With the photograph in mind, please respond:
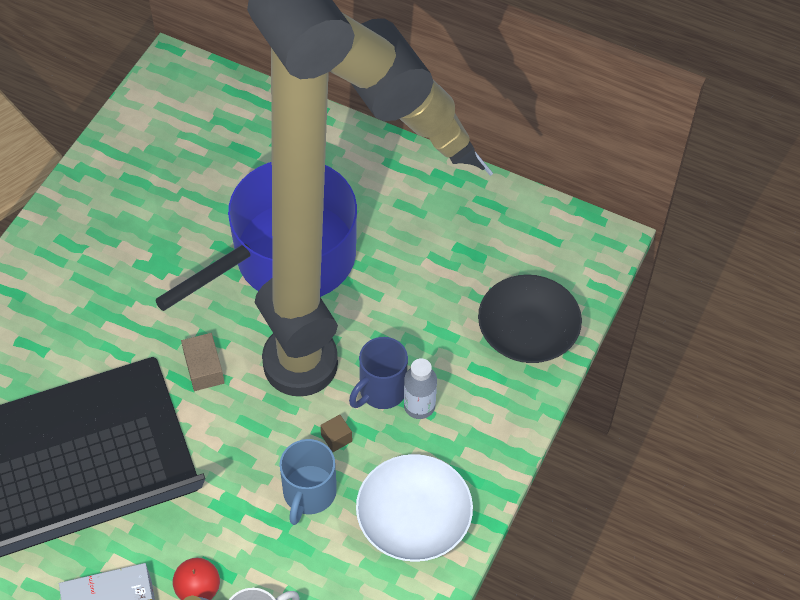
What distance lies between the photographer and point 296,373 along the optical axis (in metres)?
2.30

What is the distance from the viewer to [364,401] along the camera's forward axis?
7.492 feet

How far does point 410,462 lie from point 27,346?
629 millimetres

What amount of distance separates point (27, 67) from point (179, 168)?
48.12 inches

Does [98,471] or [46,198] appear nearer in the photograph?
[98,471]

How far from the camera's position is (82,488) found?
221.6cm

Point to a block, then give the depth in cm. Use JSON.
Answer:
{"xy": [336, 433], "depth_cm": 224.5}

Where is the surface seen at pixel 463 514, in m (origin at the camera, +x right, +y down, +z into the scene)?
(0.091, 0.309, 2.192)

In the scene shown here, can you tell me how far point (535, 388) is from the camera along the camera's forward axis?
7.636ft

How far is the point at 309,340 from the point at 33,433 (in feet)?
1.45

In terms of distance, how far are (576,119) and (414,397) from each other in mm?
508

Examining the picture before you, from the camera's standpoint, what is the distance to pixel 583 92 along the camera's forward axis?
7.565ft

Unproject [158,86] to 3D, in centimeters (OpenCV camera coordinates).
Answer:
(-41.9, -37.0, 264.0)

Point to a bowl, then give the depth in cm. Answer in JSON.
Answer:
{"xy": [529, 318], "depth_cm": 239.0}

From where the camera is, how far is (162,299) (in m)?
2.24

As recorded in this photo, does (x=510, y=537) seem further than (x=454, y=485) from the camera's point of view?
Yes

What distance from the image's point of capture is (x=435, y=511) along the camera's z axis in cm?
221.2

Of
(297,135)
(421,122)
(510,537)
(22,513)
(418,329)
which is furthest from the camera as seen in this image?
(510,537)

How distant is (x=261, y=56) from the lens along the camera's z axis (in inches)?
103.18
